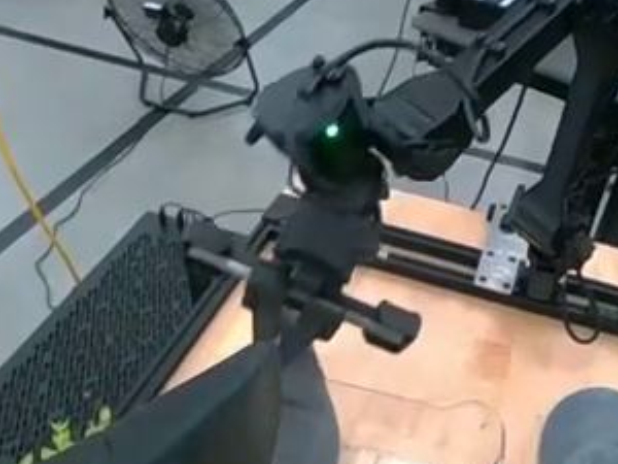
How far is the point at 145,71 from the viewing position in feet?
10.254

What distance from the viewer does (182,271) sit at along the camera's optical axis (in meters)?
1.276

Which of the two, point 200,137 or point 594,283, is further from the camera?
point 200,137

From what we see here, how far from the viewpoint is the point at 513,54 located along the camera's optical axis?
1.763ft

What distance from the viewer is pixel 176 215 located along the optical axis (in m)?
1.378

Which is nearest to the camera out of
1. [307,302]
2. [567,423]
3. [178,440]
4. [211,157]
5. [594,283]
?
[178,440]

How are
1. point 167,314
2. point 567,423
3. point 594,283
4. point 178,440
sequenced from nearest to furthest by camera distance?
point 178,440 < point 567,423 < point 594,283 < point 167,314

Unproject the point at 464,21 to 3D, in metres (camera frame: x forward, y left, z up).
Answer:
(1.170, -0.279, 0.376)

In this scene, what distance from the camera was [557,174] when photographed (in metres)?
0.735

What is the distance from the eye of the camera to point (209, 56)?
2854mm

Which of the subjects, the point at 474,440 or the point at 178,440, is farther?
the point at 474,440

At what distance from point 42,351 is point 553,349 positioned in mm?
796

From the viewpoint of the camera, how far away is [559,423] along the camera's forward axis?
66.6cm

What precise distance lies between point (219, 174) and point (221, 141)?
23.2 centimetres

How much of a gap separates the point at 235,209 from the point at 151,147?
1.669ft

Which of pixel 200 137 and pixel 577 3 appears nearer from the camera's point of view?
pixel 577 3

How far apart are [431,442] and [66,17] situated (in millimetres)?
3406

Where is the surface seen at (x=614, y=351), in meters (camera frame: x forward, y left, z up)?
(0.774, -0.377, -0.148)

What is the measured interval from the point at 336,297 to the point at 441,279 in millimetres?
398

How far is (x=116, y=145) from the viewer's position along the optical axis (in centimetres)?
270.0

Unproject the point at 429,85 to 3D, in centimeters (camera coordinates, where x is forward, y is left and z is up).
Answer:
(52.8, -9.7, 11.7)

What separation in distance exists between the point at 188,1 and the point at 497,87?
238.4 cm

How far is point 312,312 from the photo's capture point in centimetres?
48.2
